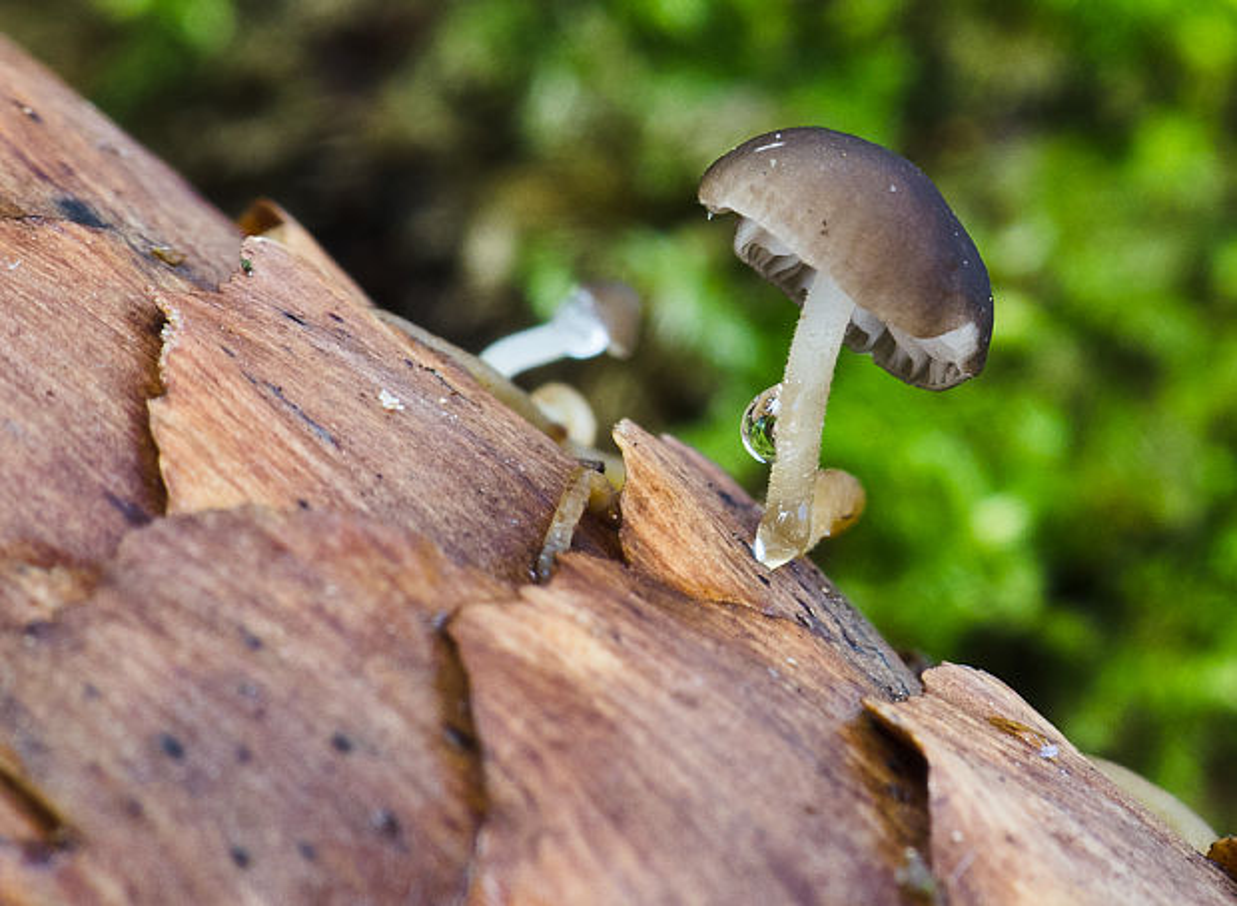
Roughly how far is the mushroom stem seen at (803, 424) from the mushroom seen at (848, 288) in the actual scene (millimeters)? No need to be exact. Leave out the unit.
6
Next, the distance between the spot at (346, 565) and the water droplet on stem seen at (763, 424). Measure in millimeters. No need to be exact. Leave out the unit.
19
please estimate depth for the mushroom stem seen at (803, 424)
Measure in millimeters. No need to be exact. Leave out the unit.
52
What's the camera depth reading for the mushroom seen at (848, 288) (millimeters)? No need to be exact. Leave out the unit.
48
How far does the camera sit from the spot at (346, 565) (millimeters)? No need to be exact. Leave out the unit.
41
